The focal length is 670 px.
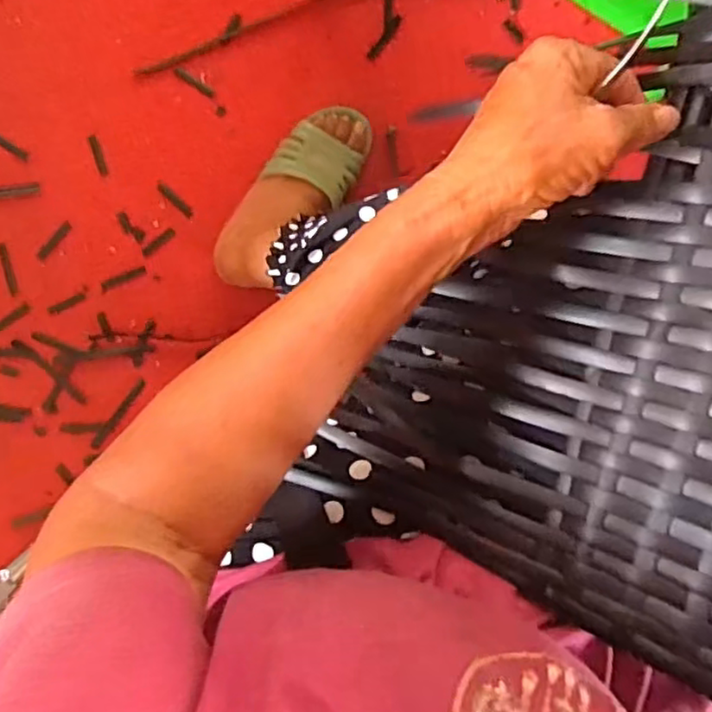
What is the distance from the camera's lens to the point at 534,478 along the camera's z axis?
354 mm

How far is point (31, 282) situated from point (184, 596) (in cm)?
55.7

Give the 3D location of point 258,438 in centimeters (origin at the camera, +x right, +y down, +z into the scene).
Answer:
(-4.5, 3.5, 28.9)

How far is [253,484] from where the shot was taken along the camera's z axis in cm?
29.6

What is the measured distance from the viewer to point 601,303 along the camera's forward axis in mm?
342

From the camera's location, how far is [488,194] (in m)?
0.282

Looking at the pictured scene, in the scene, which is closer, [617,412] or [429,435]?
[617,412]

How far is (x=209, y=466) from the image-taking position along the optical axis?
27.6 centimetres

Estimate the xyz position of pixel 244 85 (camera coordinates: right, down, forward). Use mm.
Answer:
(-131, -306, 716)

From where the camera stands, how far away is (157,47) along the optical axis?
2.268 feet

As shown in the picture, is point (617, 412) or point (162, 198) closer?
point (617, 412)

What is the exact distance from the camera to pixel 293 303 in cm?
29.0

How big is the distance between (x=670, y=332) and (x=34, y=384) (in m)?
0.642

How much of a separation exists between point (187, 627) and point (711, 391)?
0.238 m

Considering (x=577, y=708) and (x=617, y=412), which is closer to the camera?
(x=577, y=708)

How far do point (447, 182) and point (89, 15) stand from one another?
0.593 metres

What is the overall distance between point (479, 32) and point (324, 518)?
616mm

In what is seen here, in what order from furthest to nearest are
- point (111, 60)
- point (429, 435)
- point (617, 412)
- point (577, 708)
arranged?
point (111, 60) → point (429, 435) → point (617, 412) → point (577, 708)

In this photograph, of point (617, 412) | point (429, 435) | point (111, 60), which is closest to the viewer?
point (617, 412)

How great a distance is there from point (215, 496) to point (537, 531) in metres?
0.164

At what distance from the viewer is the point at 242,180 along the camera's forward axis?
740 mm

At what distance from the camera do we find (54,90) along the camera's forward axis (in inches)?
26.32

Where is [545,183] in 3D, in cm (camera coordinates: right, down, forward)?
(7.6, -7.4, 28.7)
